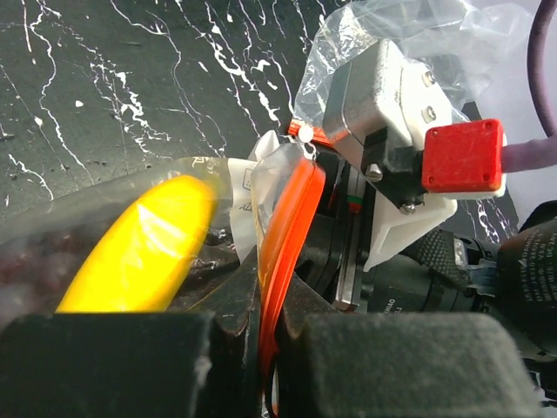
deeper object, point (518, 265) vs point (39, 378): point (518, 265)
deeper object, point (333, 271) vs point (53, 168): point (53, 168)
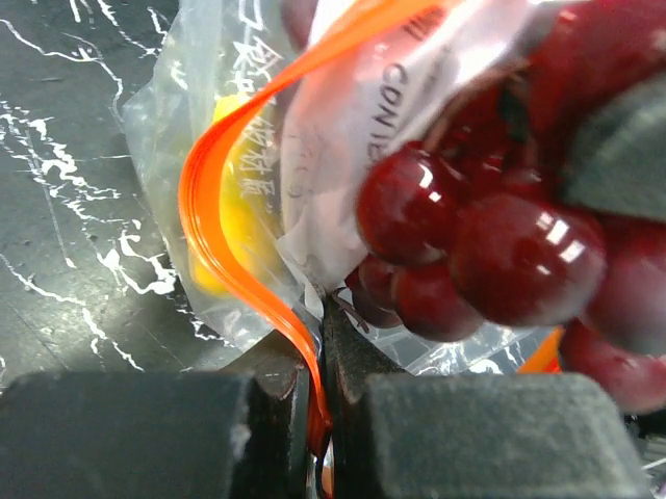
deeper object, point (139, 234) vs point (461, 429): point (139, 234)
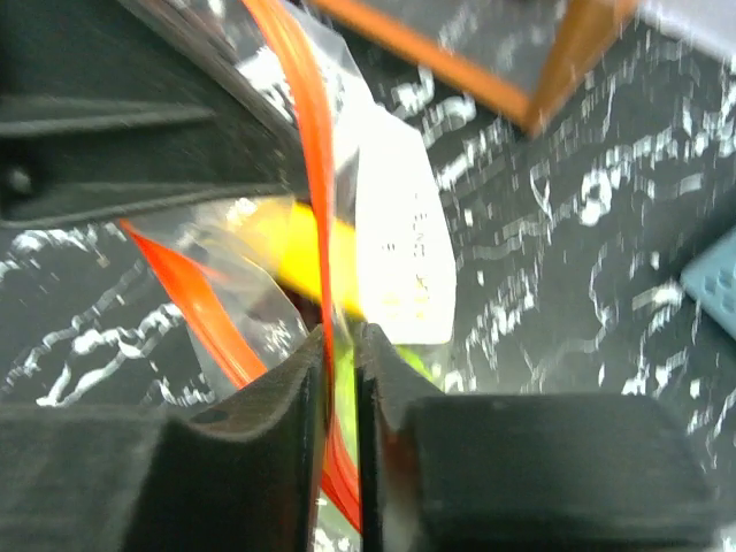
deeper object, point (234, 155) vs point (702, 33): point (702, 33)
